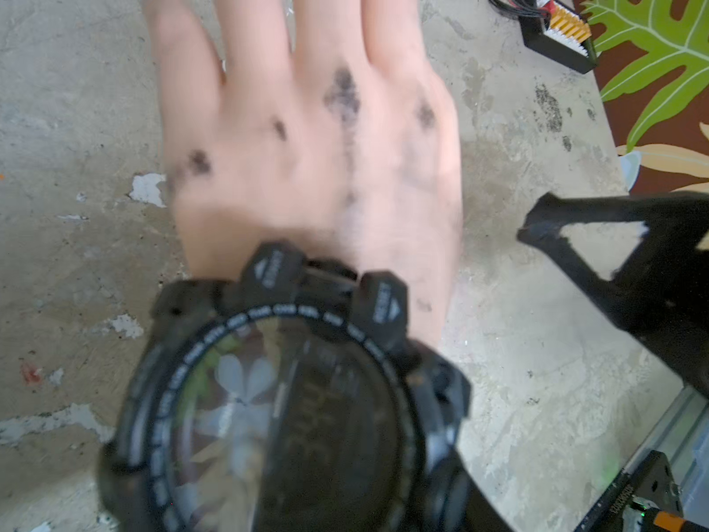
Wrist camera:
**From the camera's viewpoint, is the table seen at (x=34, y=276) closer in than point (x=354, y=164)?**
no

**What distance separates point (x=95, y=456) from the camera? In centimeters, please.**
12.3 cm

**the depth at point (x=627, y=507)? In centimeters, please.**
29.9 cm

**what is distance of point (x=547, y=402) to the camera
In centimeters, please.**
28.0 cm

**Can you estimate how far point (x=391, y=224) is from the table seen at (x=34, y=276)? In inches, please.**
6.0 in

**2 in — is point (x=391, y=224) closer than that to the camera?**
no

